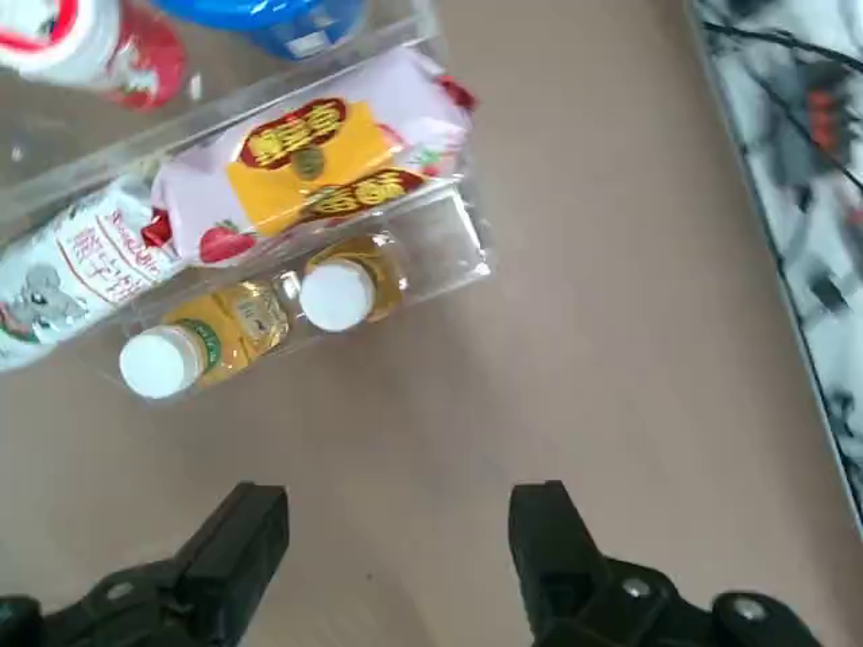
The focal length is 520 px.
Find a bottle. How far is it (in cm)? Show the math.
Pixel: (217, 333)
Endpoints: (185, 303), (221, 380)
Size in the image = sqrt((221 - 185)^2 + (380 - 303)^2) = 85 px
True size ≈ 5.7 cm
Depth = focal length * true size / size in the image = 520 * 5.7 / 85 = 34.9 cm
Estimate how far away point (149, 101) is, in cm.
27.0
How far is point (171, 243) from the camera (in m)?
0.273
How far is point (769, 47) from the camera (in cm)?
40.3
